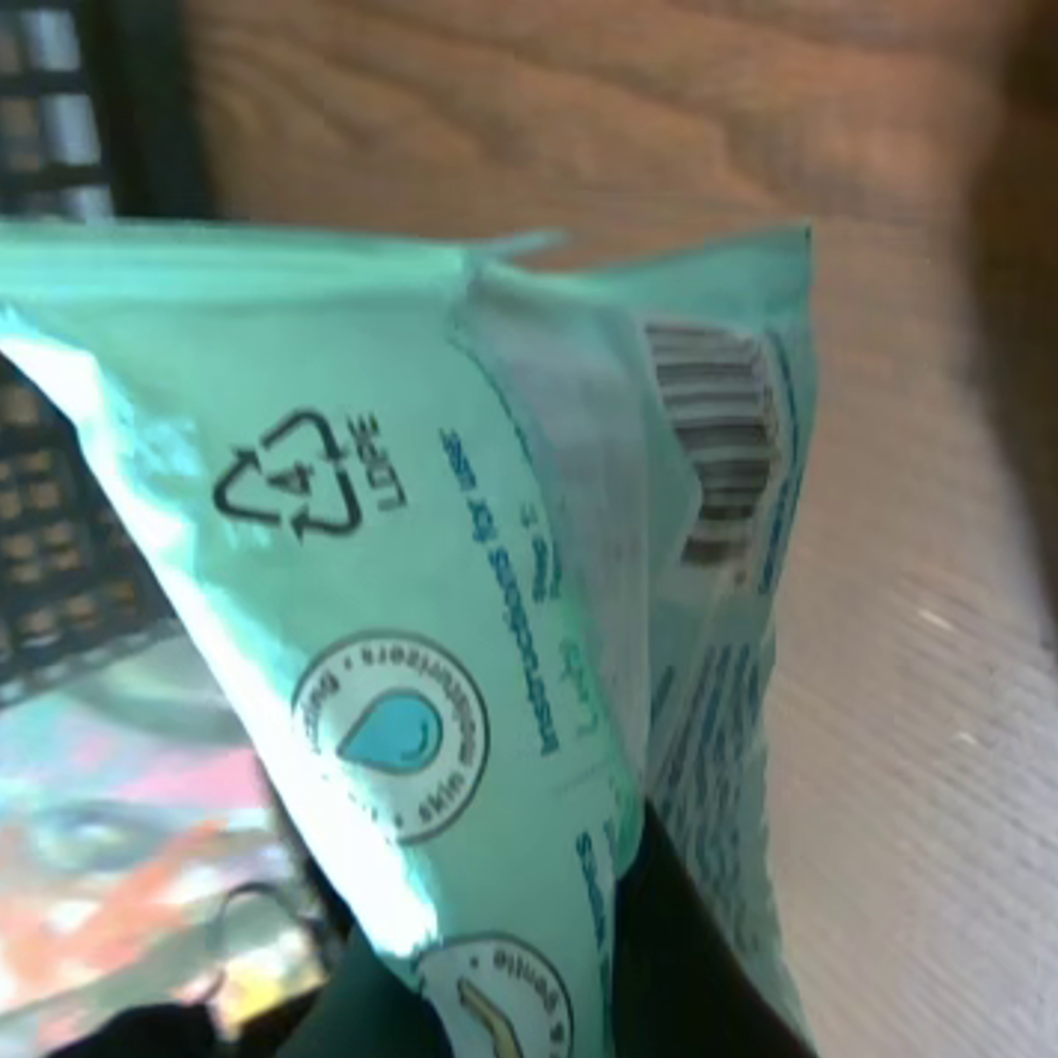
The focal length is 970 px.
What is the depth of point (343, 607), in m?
0.065
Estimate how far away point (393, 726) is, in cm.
6.5
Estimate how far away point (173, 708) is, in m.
1.004
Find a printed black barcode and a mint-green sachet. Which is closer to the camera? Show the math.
Printed black barcode: at (708, 361), depth ≈ 9.2 cm
Mint-green sachet: at (444, 459), depth ≈ 6.8 cm
Depths: 6.8 < 9.2
Closer to the camera: mint-green sachet
